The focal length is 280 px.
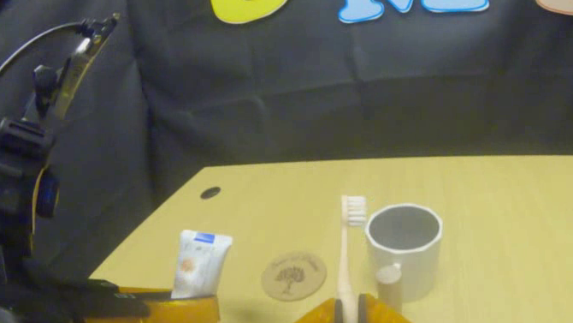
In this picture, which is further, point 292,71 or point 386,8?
point 292,71

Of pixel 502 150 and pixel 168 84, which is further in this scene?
pixel 168 84

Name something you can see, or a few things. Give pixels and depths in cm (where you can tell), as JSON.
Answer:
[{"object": "tube", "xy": [197, 267], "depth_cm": 18.6}, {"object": "cup", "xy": [404, 250]}, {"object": "pale toothbrush", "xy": [347, 308]}, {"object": "round brown coaster", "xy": [294, 276], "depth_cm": 32.2}]

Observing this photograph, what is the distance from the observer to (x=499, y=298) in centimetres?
18.8

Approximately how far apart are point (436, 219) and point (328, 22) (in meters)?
0.60

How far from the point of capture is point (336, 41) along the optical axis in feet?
2.02

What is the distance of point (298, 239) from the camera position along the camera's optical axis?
395 mm

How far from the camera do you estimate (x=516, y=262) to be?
0.709 feet

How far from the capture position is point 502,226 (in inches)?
10.95

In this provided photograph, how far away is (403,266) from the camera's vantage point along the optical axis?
20.9 centimetres

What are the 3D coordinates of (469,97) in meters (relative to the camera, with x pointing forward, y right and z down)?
(0.513, 0.409, -0.183)

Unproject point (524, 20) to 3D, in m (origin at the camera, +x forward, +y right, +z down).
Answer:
(0.351, 0.486, -0.392)

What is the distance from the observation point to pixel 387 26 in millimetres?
539

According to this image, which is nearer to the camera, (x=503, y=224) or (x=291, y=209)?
(x=503, y=224)

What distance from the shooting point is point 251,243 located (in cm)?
41.6

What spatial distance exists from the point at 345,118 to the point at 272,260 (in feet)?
1.55

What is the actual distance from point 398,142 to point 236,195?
423 millimetres

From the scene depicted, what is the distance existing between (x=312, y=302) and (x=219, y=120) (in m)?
0.75
